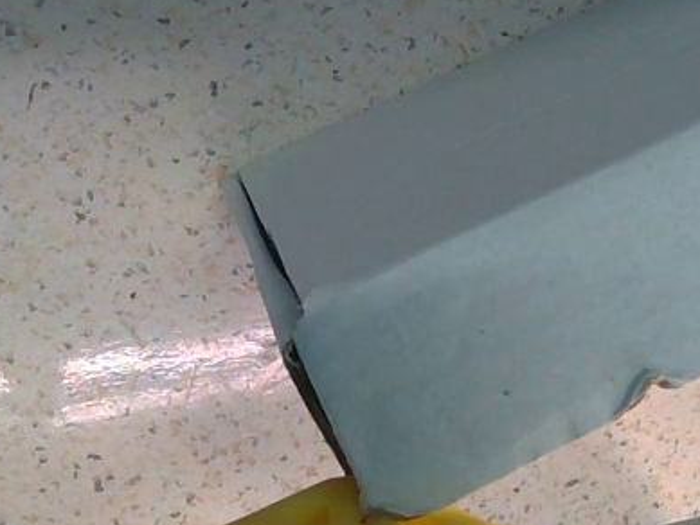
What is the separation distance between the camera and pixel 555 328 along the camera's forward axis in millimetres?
90

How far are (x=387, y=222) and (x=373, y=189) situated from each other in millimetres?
22

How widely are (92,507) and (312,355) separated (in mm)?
175

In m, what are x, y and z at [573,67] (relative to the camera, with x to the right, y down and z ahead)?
(0.048, -0.042, 0.151)

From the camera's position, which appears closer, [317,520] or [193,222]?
[317,520]

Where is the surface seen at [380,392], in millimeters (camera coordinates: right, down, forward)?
(4, 16, 85)

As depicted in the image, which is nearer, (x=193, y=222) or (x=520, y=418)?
(x=520, y=418)

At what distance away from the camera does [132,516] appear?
0.228 metres

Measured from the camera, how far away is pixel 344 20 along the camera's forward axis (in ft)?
0.657

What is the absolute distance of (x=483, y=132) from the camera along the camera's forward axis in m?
0.129

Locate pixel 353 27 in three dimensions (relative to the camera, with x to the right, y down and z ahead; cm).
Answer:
(0.1, -6.7, 20.1)

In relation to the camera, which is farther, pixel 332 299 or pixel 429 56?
pixel 429 56

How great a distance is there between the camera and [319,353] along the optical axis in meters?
0.083

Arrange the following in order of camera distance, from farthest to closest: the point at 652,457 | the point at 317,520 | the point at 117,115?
the point at 652,457
the point at 117,115
the point at 317,520

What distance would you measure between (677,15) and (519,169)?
0.088 meters

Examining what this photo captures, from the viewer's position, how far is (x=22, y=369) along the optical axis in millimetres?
207

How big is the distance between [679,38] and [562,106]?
3.4 cm

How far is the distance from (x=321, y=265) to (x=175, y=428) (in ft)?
0.492

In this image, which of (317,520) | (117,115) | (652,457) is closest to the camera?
(317,520)

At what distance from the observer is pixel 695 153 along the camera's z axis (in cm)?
9.0

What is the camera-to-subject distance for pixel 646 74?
0.402 feet

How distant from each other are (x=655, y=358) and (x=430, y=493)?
0.036m

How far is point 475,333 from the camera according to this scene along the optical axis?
0.286ft
